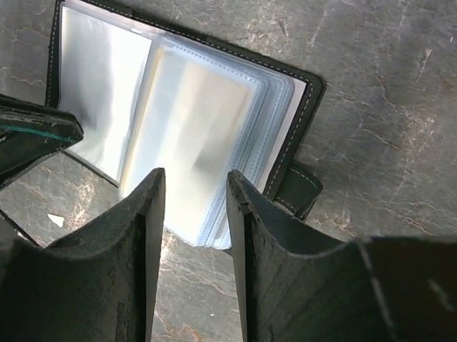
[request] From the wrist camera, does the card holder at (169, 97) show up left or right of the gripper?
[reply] left
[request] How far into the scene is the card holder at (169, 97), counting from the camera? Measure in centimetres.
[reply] 16.8
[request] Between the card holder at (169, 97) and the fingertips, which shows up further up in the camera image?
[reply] the card holder at (169, 97)
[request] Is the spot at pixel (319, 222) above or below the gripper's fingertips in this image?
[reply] below
